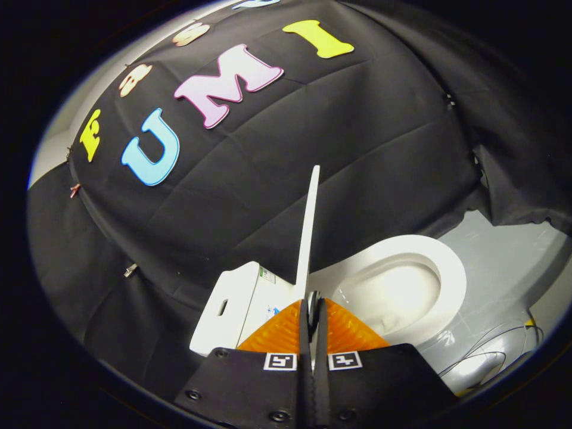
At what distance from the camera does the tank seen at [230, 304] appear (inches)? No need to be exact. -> Approximately 18 inches
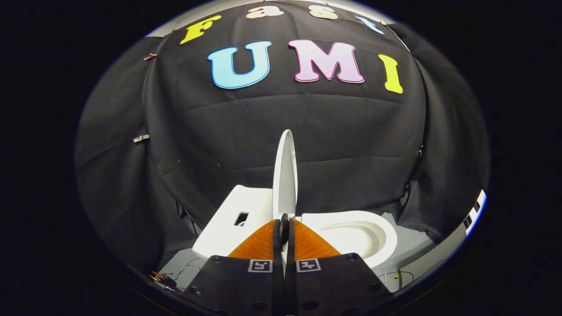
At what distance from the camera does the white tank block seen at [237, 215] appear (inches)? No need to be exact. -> Approximately 15 inches
